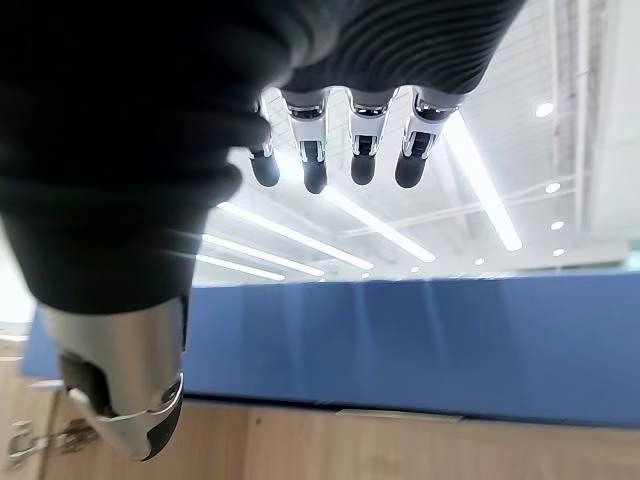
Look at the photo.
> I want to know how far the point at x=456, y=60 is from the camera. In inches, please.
It's about 3.2 inches away.
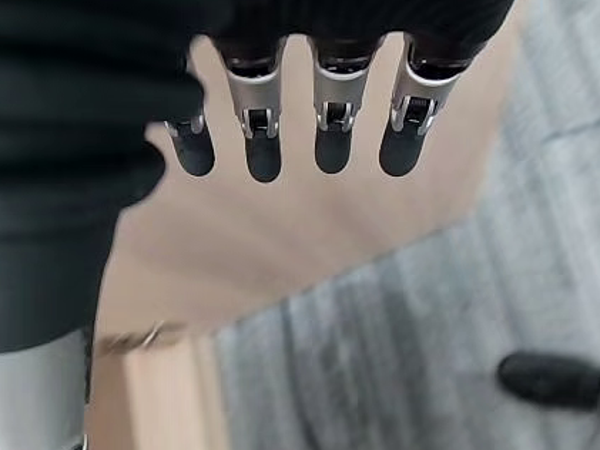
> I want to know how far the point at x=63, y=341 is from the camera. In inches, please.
It's about 2.4 inches away.
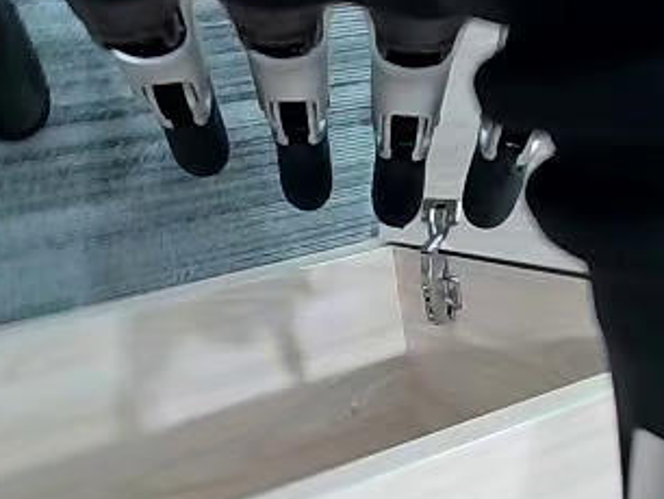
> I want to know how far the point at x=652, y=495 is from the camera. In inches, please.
It's about 2.9 inches away.
